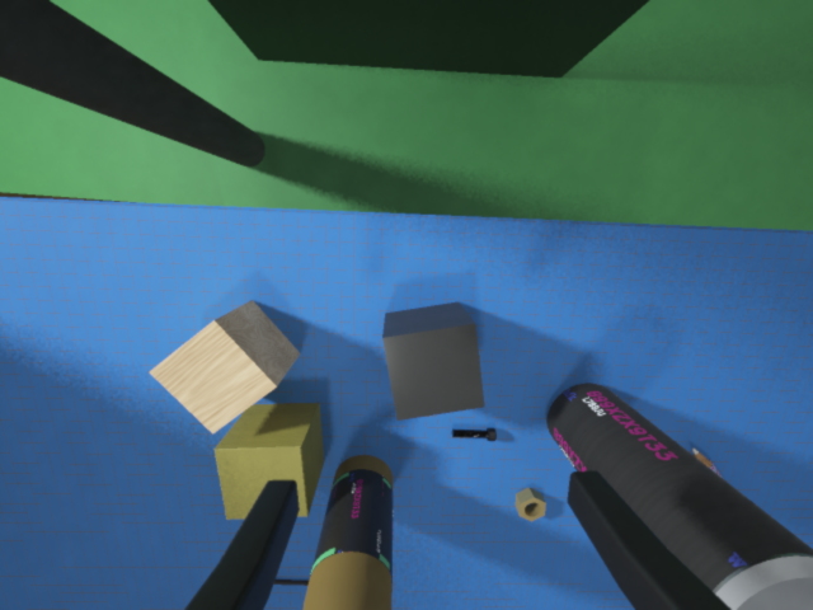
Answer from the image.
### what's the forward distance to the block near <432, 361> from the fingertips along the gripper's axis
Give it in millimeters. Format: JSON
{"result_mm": 76}

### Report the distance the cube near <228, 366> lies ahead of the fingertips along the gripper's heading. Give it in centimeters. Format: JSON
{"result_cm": 7.7}

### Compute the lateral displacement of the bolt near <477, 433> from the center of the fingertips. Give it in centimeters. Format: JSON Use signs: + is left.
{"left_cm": -4.4}

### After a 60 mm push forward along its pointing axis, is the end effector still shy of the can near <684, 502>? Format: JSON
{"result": false}

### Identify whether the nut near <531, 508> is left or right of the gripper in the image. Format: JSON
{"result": "right"}

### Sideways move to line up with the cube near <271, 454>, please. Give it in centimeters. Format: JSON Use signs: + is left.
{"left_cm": 8.4}

